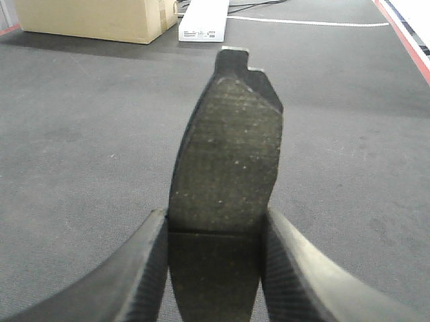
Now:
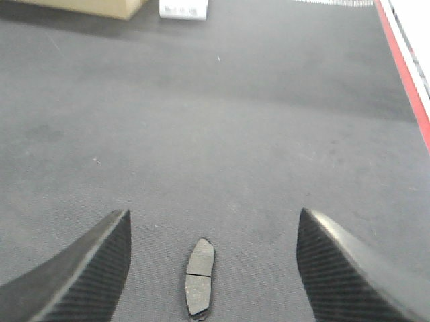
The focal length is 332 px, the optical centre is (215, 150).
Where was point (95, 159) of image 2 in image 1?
[112, 156]
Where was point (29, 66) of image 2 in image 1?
[53, 81]
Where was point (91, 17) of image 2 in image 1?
[114, 43]
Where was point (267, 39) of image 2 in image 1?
[284, 54]
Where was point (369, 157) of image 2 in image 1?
[403, 151]
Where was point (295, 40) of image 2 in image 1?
[313, 55]
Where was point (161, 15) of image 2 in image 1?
[180, 38]
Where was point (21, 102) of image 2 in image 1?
[42, 110]
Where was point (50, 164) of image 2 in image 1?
[66, 160]
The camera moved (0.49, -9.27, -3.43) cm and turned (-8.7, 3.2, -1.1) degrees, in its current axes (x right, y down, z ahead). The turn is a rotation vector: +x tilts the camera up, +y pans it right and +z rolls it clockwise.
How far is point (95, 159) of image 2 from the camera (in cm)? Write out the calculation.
Match in image 1: (112, 156)
Lens distortion: small
With the camera's turn undone = (112, 156) rotated by (8.7, -3.2, 1.1) degrees = (91, 103)
Disparity in y = 103 - 159 = -56 px
Pixels from centre = 103 - 150 = -47 px
Depth = (focal length * move down - pixels from centre * move ahead) / disparity = (332 * (-9.27) - (-47) * (-3.43)) / (-56) = (-3077.64 - 161.21) / (-56) = -3238.85 / (-56) = 57.8 cm
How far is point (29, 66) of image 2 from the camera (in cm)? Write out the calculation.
Match in image 1: (53, 81)
Lens distortion: small
With the camera's turn undone = (53, 81) rotated by (8.7, -3.2, 1.1) degrees = (23, 20)
Disparity in y = 20 - 66 = -46 px
Pixels from centre = 20 - 150 = -130 px
Depth = (focal length * move down - pixels from centre * move ahead) / disparity = (332 * (-9.27) - (-130) * (-3.43)) / (-46) = (-3077.64 - 445.9) / (-46) = -3523.54 / (-46) = 76.6 cm
